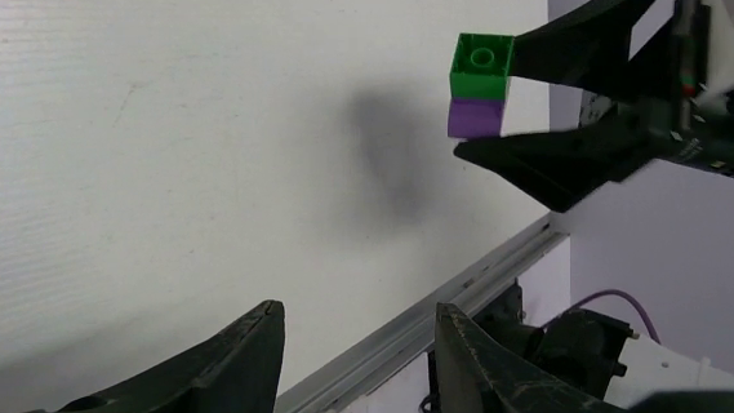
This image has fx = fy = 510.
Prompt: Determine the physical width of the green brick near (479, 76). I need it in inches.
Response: Roughly 1.2 in

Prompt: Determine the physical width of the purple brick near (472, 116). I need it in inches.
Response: Roughly 0.9 in

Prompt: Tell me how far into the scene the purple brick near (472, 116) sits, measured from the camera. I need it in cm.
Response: Roughly 29.9 cm

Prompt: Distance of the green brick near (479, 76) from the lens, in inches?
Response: Roughly 11.2 in

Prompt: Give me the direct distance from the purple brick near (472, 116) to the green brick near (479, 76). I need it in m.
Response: Roughly 0.024 m

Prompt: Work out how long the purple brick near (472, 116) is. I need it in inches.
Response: Roughly 1.2 in

